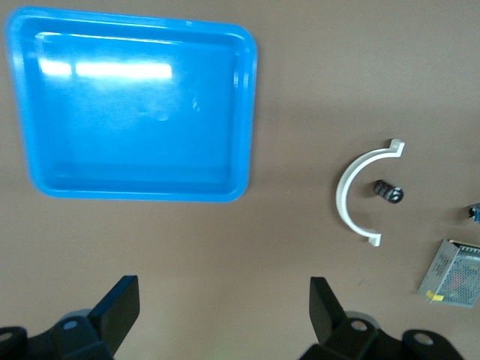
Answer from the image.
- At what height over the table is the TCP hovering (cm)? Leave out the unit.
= 33.8
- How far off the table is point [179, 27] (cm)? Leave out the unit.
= 2.6
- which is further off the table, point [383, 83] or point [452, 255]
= point [452, 255]
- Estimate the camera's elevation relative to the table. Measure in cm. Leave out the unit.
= 47.5
